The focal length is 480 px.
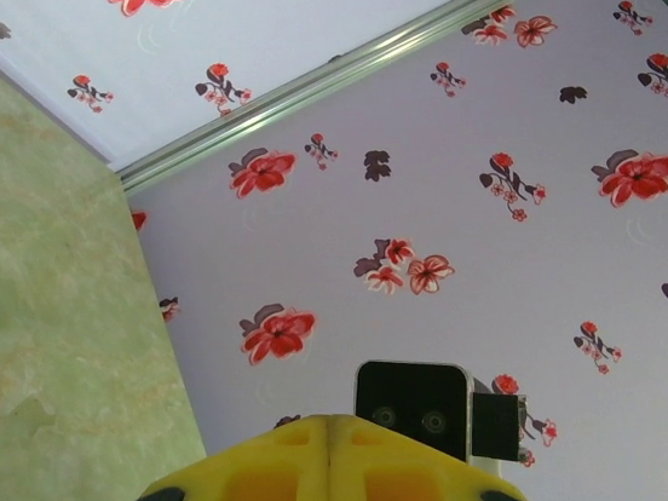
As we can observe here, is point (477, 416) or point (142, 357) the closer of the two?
point (477, 416)

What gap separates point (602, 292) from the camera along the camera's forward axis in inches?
26.12

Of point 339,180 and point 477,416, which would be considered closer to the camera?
point 477,416

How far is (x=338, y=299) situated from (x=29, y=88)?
19.88 inches

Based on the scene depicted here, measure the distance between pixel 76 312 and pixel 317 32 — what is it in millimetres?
548

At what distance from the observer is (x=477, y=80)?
2.621ft

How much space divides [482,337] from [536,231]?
17.8cm

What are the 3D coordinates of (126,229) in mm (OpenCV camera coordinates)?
(-310, -32, 703)

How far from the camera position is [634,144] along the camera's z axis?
0.726 meters

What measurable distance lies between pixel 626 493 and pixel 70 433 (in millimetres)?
631

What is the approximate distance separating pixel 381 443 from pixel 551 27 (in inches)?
35.92

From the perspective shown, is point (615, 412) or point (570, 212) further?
point (570, 212)

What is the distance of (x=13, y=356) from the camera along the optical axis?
1.200 ft

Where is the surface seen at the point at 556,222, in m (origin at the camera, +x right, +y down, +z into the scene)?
(0.327, -0.042, 0.705)

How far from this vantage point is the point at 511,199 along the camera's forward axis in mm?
727

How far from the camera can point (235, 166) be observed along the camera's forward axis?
0.819 m

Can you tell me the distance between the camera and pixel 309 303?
0.722m

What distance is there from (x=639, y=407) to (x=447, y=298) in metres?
0.278

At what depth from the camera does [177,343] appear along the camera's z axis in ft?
2.395

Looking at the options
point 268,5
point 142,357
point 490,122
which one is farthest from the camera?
point 490,122

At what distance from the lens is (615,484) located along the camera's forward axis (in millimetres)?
587

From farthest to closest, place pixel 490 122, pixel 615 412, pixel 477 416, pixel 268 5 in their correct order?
1. pixel 490 122
2. pixel 268 5
3. pixel 615 412
4. pixel 477 416

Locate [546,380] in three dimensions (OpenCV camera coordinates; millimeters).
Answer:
(285, 175, 638)
